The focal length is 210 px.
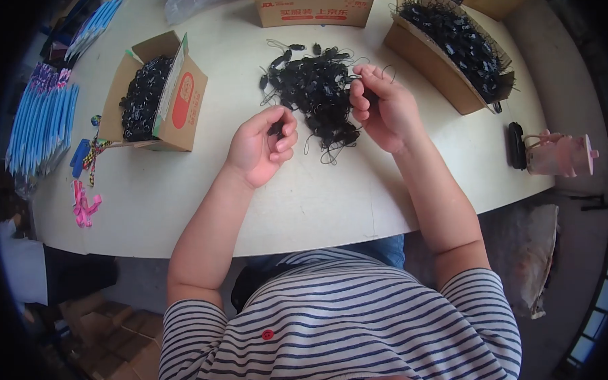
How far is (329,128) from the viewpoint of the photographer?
0.999ft

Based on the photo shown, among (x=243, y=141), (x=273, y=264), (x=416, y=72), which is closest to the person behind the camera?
(x=243, y=141)

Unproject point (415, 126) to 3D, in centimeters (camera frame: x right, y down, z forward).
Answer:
(12.6, -7.3, 20.5)

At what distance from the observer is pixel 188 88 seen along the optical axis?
0.856ft

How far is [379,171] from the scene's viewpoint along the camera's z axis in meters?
0.308

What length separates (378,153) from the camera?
30.7 centimetres

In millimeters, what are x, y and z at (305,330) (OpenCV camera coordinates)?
(0, 149, 184)

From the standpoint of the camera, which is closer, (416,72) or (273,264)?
(416,72)

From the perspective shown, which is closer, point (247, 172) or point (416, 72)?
point (247, 172)

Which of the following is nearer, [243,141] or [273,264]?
[243,141]

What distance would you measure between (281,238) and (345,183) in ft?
0.422

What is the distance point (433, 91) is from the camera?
296mm

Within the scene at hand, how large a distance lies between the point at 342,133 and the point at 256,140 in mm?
137

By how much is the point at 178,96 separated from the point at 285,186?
0.714ft

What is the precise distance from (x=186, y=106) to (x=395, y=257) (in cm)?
53.4

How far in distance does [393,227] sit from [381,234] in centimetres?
2.2

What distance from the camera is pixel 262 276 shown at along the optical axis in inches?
17.02

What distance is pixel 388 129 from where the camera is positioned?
8.72 inches

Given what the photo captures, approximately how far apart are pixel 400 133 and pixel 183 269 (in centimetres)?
33.6

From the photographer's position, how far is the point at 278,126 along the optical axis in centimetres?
25.1

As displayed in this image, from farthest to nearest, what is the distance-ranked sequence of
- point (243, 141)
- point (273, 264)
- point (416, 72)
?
point (273, 264), point (416, 72), point (243, 141)

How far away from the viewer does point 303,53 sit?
31.1cm

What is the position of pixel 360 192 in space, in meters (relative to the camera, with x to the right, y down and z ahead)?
(0.087, 0.004, 0.311)
